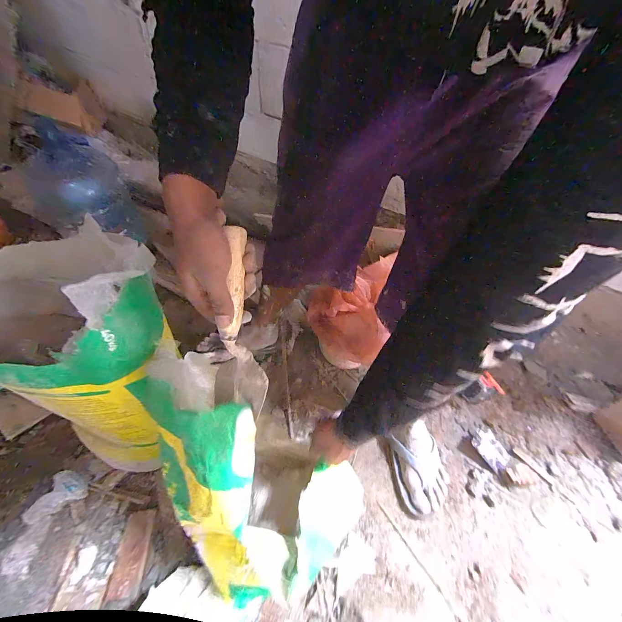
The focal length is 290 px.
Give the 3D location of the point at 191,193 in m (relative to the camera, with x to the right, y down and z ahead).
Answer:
(-0.121, -0.119, 0.289)

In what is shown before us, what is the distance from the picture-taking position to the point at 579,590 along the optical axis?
1.894ft

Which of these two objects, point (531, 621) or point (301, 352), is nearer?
point (531, 621)

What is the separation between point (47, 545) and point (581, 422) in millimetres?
1311

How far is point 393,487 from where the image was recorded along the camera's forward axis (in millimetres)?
672

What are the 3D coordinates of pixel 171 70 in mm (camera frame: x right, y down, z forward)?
(-138, -238, 282)

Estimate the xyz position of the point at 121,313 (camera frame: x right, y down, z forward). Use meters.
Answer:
(-0.259, 0.003, 0.389)

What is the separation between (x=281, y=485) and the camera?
1.855 ft

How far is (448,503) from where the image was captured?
0.663m

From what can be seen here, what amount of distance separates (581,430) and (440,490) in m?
0.476

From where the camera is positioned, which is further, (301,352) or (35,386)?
(301,352)

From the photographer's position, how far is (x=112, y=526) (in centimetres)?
59.2

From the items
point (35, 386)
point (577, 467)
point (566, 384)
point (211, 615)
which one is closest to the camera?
point (35, 386)

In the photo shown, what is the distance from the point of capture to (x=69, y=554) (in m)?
0.566

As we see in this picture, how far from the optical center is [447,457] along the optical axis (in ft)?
2.437

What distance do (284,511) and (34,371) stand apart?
0.463 metres

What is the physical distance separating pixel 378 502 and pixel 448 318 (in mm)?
558

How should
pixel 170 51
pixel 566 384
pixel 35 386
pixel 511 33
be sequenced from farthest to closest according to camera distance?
pixel 566 384 → pixel 35 386 → pixel 170 51 → pixel 511 33

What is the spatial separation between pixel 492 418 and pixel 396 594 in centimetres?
49.4

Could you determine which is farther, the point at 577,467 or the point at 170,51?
the point at 577,467

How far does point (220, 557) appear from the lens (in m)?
0.503

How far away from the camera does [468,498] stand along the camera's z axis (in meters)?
0.677

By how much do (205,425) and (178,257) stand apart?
7.51 inches
